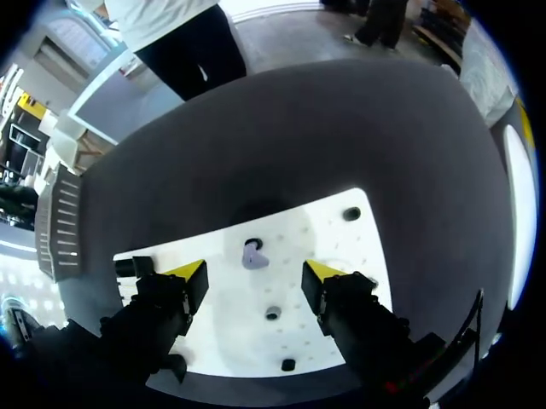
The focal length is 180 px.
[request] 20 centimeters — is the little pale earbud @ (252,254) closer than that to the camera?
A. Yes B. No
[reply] A. Yes
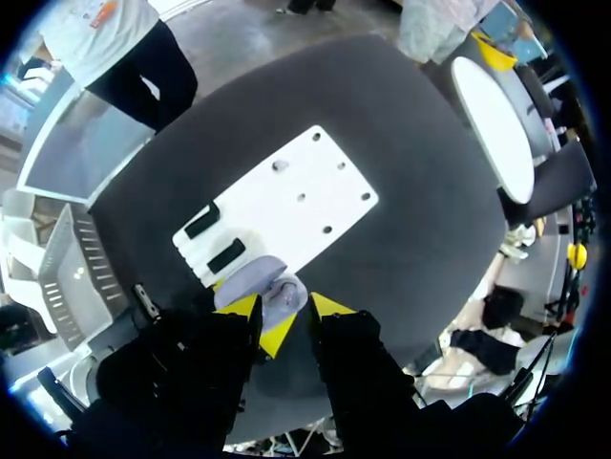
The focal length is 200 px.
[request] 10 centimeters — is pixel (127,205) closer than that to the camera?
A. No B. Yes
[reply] A. No
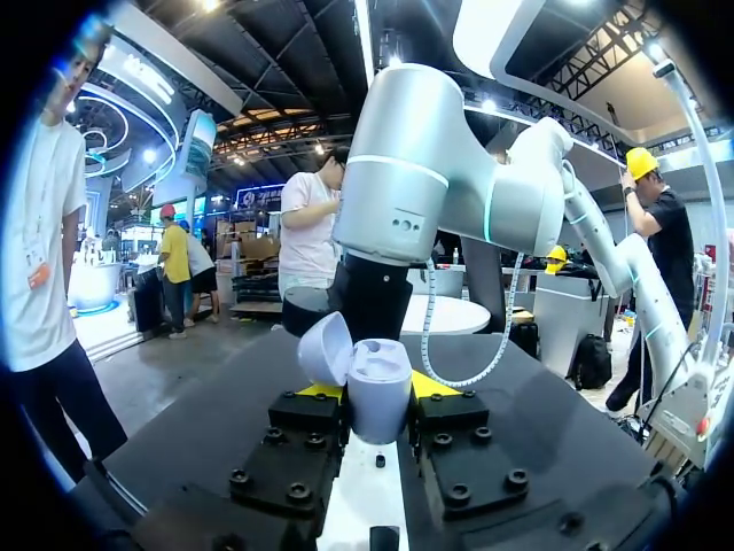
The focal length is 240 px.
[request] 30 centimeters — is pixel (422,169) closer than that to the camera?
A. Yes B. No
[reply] A. Yes
